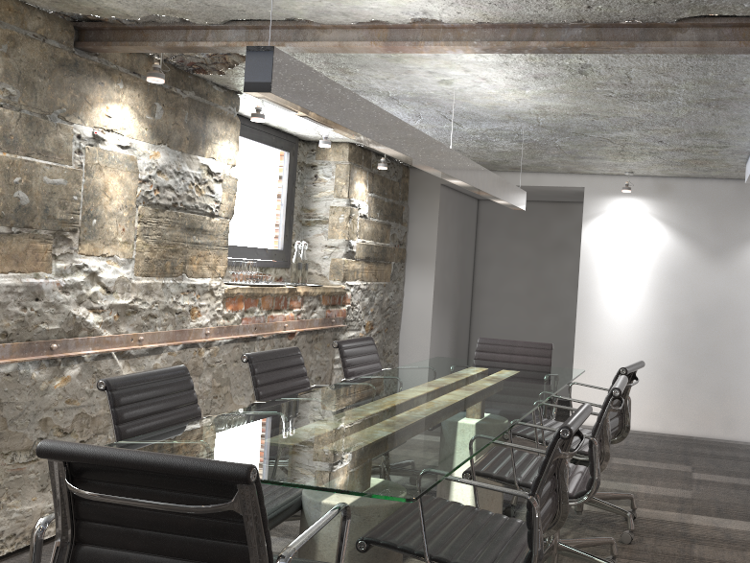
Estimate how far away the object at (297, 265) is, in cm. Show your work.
Endpoints: (299, 240), (294, 284)
True size ≈ 30.1 cm
Apparent size = sqrt((299 - 294)^2 + (284 - 240)^2) = 44 px
Focal length ≈ 850 px
Distance from the camera = focal length * true size / apparent size = 850 * 30.1 / 44 = 581.5 cm
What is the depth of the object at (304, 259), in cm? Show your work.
Endpoints: (305, 240), (303, 284)
True size ≈ 30.2 cm
Apparent size = sqrt((305 - 303)^2 + (284 - 240)^2) = 44 px
Distance from the camera = focal length * true size / apparent size = 850 * 30.2 / 44 = 583.4 cm
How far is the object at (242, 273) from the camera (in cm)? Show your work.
Endpoints: (225, 273), (259, 273)
True size ≈ 20.7 cm
Apparent size = 259 - 225 = 34 px
Distance from the camera = focal length * true size / apparent size = 850 * 20.7 / 34 = 517.5 cm
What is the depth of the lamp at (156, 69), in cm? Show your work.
Endpoints: (155, 54), (155, 84)
True size ≈ 13.4 cm
Apparent size = 84 - 54 = 30 px
Distance from the camera = focal length * true size / apparent size = 850 * 13.4 / 30 = 379.7 cm
